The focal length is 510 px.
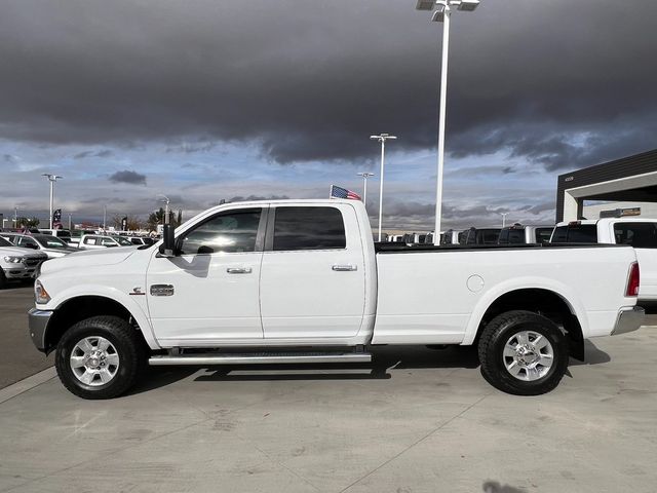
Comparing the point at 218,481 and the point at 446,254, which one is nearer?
the point at 218,481

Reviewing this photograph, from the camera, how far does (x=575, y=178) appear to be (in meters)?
37.8

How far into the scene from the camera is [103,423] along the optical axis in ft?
14.9

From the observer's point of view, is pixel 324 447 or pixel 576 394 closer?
pixel 324 447

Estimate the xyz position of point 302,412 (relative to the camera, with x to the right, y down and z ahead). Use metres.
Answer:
(-0.25, 1.56, 4.77)

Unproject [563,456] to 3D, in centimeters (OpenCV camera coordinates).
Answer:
(178, 159, 385)

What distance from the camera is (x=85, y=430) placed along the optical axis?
4383 mm

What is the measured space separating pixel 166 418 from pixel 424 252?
296 cm

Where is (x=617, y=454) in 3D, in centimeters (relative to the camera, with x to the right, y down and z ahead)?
(221, 159, 388)

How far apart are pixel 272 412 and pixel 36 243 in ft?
53.1

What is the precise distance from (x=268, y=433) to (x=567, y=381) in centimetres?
353

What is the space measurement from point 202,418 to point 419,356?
3.24m

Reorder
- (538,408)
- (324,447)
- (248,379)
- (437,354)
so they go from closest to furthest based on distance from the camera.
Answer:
(324,447)
(538,408)
(248,379)
(437,354)

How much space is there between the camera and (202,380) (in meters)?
5.81

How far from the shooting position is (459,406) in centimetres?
493

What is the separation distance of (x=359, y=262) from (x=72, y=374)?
3.09 meters

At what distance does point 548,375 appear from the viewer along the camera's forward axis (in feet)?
17.0

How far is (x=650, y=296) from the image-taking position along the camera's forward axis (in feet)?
32.8

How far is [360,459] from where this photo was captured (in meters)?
3.81

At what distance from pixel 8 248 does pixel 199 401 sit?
1328cm

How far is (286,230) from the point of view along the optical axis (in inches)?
208

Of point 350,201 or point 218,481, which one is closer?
point 218,481

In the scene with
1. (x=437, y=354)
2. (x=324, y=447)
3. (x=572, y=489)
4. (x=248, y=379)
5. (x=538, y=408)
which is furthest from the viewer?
(x=437, y=354)
